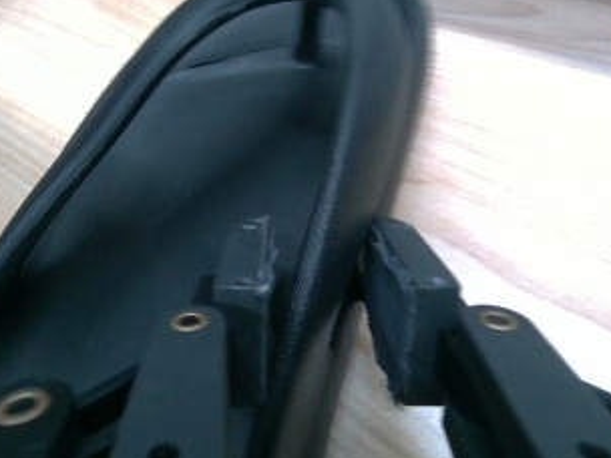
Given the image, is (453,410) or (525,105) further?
(525,105)

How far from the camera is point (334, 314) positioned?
8.8 cm

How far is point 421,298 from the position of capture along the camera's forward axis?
0.071 m

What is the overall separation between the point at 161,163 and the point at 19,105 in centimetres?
9.0

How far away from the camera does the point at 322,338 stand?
8.3cm

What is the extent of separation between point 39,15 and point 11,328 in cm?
17.8

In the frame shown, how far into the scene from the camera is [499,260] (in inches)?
5.23

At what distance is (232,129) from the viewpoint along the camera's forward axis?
0.544 feet

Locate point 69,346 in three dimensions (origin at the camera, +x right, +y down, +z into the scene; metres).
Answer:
(-0.073, 0.036, 0.131)

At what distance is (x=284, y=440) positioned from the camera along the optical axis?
0.254 ft

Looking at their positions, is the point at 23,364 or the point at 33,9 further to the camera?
the point at 33,9

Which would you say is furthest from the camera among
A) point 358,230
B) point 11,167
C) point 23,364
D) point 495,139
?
point 11,167

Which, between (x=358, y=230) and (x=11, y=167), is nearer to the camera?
(x=358, y=230)

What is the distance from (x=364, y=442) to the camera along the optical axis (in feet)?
0.376

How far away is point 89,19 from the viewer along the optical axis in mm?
217

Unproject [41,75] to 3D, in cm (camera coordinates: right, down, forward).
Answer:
(-12.6, -7.4, 20.1)

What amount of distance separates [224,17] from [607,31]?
14.7 cm

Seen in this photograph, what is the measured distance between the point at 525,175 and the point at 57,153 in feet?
0.585

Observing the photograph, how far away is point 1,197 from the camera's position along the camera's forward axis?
6.68 inches

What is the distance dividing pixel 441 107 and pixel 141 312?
126 mm

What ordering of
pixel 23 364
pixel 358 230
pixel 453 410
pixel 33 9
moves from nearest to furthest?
1. pixel 453 410
2. pixel 358 230
3. pixel 23 364
4. pixel 33 9

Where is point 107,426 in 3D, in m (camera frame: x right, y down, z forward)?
(-0.029, 0.029, 0.061)

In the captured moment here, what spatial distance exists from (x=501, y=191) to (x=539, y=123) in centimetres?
3.1
